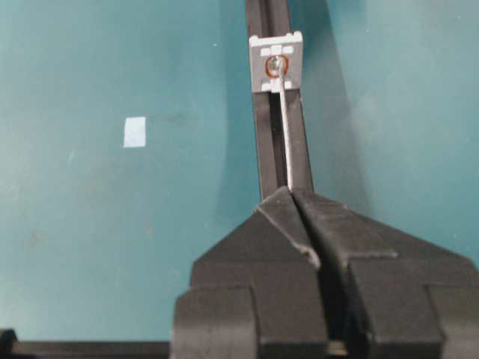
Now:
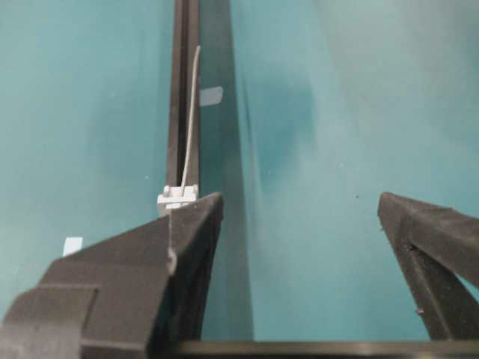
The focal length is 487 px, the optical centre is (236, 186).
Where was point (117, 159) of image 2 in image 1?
[176, 26]
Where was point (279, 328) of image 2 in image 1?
[401, 213]
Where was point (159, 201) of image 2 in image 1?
[252, 44]
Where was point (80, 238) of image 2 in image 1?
[143, 119]
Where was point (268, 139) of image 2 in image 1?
out of view
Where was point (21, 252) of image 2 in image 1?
[74, 137]
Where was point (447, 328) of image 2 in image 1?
out of view
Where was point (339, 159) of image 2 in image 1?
[456, 11]
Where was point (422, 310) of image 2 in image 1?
on the gripper
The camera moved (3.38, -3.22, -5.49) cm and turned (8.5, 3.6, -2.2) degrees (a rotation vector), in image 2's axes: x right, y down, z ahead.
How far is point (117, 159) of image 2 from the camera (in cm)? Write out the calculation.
Match in image 1: (176, 26)
Lens distortion: small
With the camera's turn undone = (176, 26) rotated by (-8.5, -3.6, 2.2) degrees = (152, 99)
Shift in y = 99 - 159 = -60 px
Pixels from centre = 99 - 186 = -87 px
Depth = (focal length * move down - pixels from centre * move ahead) / shift = (487 * (-3.22) - (-87) * (-5.49)) / (-60) = (-1568.14 - 477.63) / (-60) = -2045.77 / (-60) = 34.1 cm
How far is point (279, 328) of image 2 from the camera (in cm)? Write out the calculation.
Match in image 1: (401, 213)
Lens distortion: small
With the camera's turn undone = (401, 213) rotated by (-8.5, -3.6, 2.2) degrees = (368, 291)
Shift in x = 368 - 279 = 89 px
Pixels from centre = 368 - 236 = 132 px
Depth = (focal length * move right - pixels from centre * move ahead) / shift = (487 * 3.38 - 132 * (-5.49)) / 89 = (1646.06 - (-724.68)) / 89 = 2370.74 / 89 = 26.6 cm
